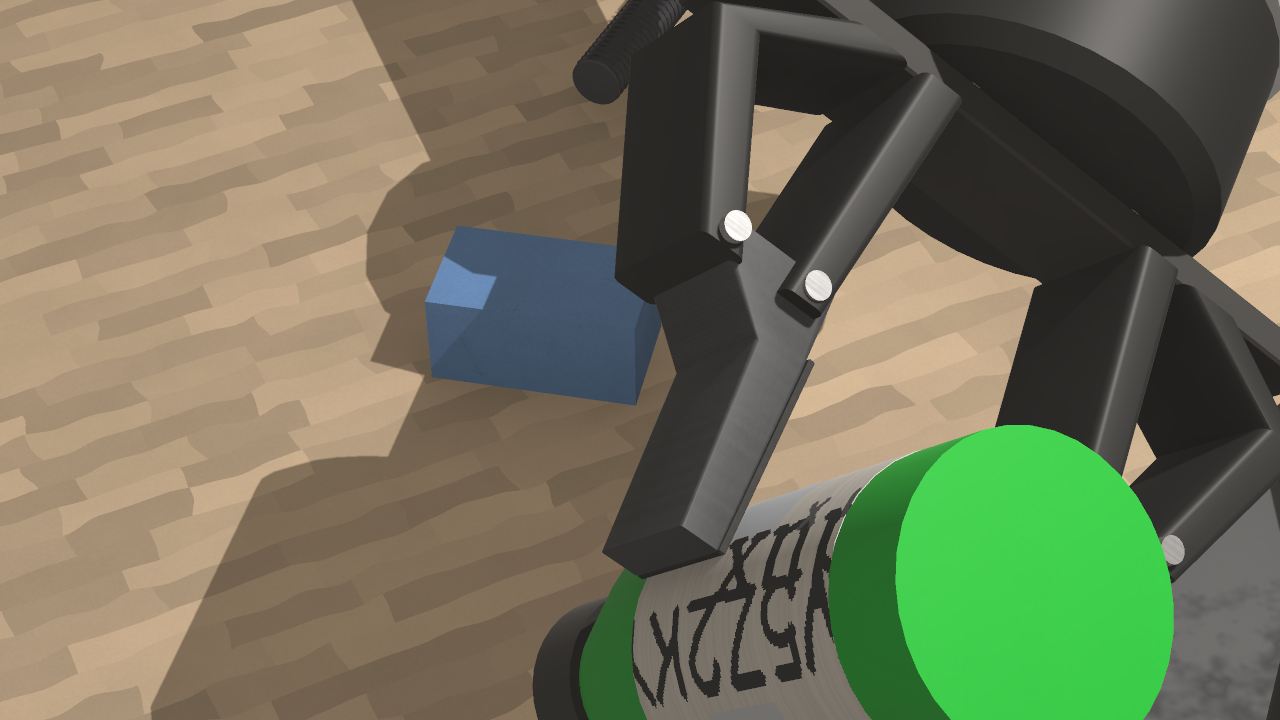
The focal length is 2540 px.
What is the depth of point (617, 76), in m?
0.737
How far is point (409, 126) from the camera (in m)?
0.751
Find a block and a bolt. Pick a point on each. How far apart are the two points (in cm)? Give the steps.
Block: pixel (538, 317), depth ≈ 64.7 cm
Bolt: pixel (619, 43), depth ≈ 74.4 cm
Gap across the image ≈ 8.4 cm
Depth gap = 74.4 − 64.7 = 9.7 cm
Total distance = √(gap across the image² + depth gap²) = √(8.4² + 9.7²) = 12.8 cm
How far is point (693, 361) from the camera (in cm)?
37.4
